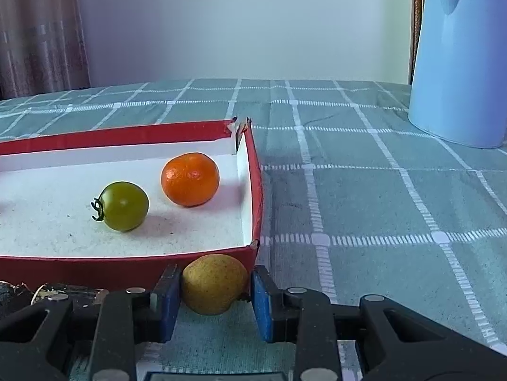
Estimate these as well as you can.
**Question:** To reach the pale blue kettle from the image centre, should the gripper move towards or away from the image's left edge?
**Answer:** Away from.

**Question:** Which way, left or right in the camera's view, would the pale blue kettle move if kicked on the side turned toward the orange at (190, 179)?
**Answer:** Right.

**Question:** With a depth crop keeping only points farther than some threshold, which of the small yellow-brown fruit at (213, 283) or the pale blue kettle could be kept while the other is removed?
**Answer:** The pale blue kettle.

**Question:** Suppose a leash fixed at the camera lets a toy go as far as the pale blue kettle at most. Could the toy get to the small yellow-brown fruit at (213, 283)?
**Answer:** Yes.

